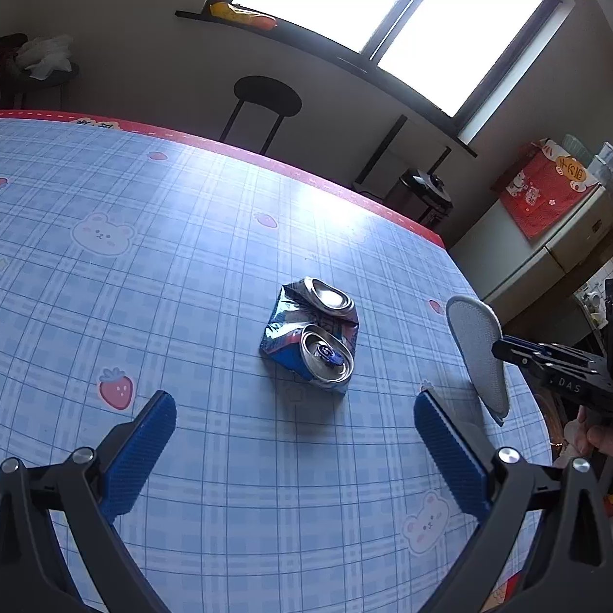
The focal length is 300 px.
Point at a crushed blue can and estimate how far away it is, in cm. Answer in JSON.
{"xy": [310, 335], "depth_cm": 24.0}
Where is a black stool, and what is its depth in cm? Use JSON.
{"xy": [267, 92], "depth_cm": 81.6}
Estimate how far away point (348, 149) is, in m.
1.240
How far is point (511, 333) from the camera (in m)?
1.746
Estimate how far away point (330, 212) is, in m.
0.430
